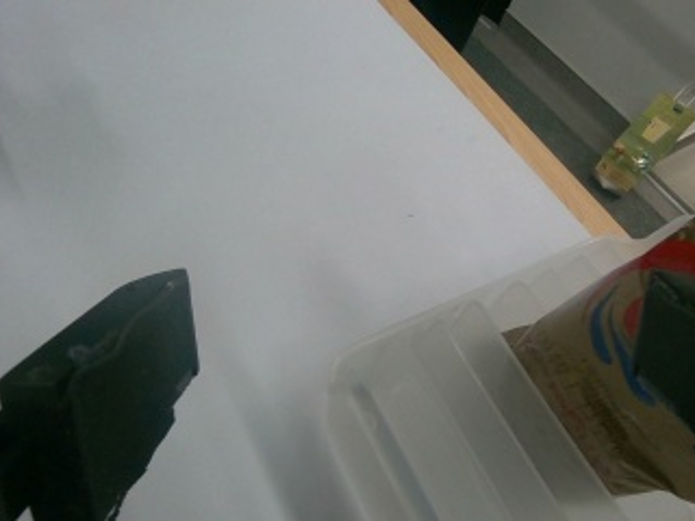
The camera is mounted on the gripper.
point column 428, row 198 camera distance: 350mm
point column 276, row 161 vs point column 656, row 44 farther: point column 656, row 44
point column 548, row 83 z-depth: 1641mm
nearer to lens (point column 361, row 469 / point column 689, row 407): point column 689, row 407
